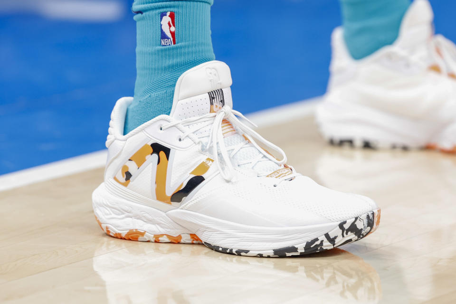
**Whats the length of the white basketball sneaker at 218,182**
About 0.295m, I think.

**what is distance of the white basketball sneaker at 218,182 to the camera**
That's 0.995m.

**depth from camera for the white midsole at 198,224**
About 1.001m from the camera.

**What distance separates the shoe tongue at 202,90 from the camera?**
The shoe tongue at 202,90 sits about 1.015m away.

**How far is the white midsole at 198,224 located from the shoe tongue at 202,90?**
approx 0.143m

